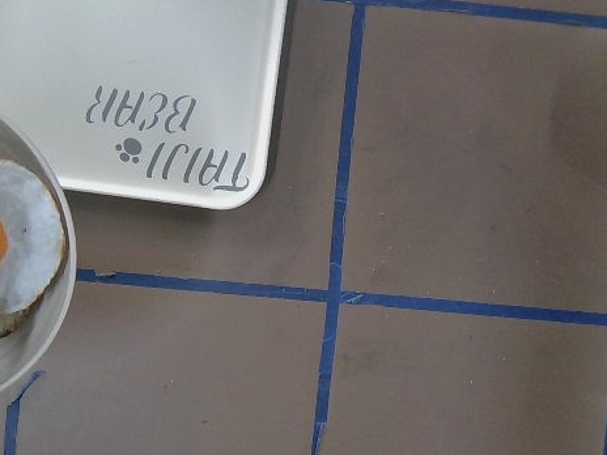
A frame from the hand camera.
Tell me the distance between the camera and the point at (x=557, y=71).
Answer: 50.0 centimeters
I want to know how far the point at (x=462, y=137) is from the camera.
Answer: 49.4 centimeters
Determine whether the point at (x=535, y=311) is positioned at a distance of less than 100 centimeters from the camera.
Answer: yes
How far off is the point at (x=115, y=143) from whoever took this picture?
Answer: 47.6 centimeters
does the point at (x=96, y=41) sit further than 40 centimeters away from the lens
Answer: yes
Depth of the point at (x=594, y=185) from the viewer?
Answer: 50.0 centimeters
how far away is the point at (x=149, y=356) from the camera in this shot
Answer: 47.4 centimeters
